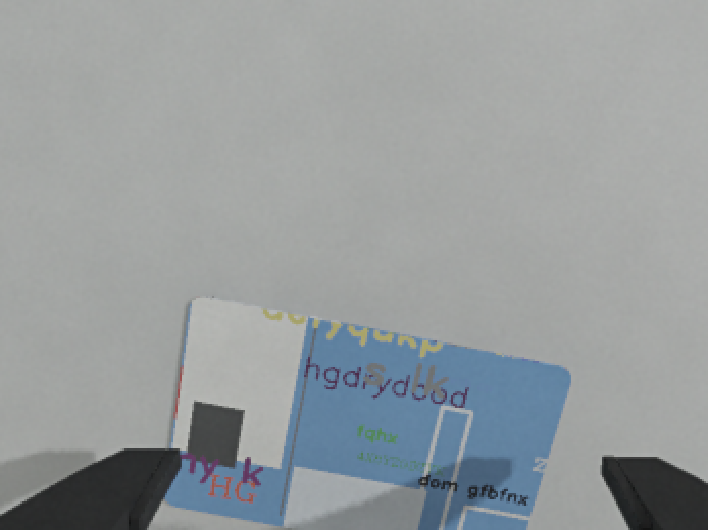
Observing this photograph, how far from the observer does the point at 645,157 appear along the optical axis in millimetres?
124

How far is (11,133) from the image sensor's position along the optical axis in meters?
0.132

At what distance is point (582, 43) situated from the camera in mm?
118

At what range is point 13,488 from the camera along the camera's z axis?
0.515 ft

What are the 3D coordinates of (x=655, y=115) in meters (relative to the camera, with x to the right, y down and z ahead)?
(0.061, -0.030, 0.121)

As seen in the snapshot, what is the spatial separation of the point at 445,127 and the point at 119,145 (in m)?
0.067

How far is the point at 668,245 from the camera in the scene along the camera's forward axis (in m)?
0.128

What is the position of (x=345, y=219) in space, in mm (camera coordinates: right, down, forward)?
(-1, -10, 132)

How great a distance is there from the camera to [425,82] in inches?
4.83

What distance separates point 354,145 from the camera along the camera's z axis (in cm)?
12.7

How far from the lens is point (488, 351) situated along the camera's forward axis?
138mm
